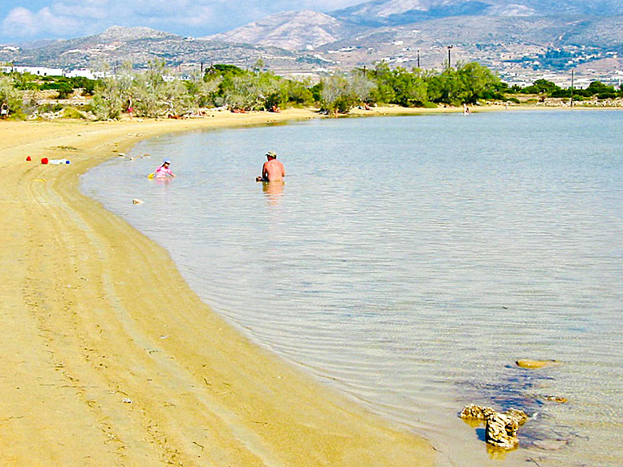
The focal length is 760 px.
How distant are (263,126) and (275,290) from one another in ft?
160

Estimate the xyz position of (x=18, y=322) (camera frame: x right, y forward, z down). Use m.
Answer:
(-2.74, 7.13, 0.83)

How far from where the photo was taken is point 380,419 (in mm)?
5593

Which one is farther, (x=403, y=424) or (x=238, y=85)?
(x=238, y=85)

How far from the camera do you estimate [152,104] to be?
5673cm

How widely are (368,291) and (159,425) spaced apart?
15.1 feet

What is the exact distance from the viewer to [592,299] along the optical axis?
889 cm

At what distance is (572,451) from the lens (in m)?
5.06

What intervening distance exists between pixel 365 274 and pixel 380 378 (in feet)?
12.5

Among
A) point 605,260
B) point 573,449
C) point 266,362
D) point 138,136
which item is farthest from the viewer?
point 138,136

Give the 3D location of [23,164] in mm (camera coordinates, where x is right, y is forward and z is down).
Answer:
(-8788, 23291, -2120)

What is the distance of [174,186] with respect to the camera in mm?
20801

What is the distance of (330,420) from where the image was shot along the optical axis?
551 cm

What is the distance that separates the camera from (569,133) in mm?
49857

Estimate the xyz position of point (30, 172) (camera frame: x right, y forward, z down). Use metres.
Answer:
(-7.88, 21.35, -1.72)

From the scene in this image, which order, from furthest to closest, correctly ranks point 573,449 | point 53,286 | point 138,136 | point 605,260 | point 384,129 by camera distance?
point 384,129 > point 138,136 > point 605,260 > point 53,286 > point 573,449

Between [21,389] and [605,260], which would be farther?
[605,260]

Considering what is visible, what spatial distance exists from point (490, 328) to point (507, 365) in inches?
43.7

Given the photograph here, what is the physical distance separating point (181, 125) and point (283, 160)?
75.0 ft

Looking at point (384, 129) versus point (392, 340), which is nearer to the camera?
point (392, 340)

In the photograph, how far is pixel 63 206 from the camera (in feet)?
49.8

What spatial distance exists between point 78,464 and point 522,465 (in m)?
2.73

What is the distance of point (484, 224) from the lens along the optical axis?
14395 mm
